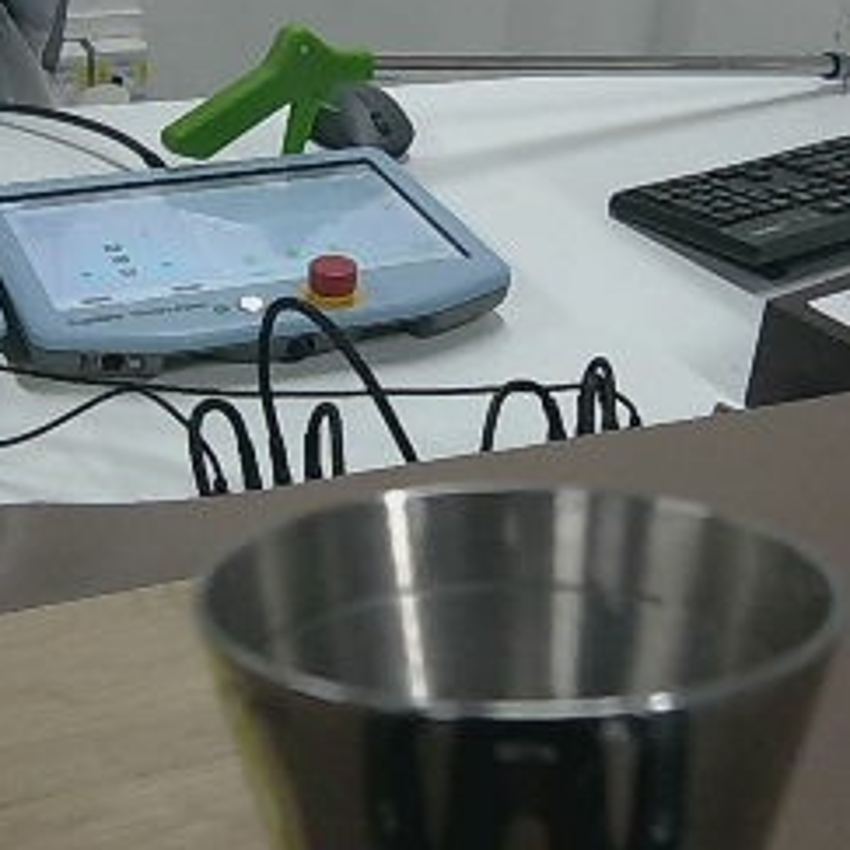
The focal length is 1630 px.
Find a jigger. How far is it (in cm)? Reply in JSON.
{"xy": [515, 711], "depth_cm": 9.2}
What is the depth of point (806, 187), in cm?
119.4
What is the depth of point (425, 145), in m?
1.27
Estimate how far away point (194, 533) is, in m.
0.59
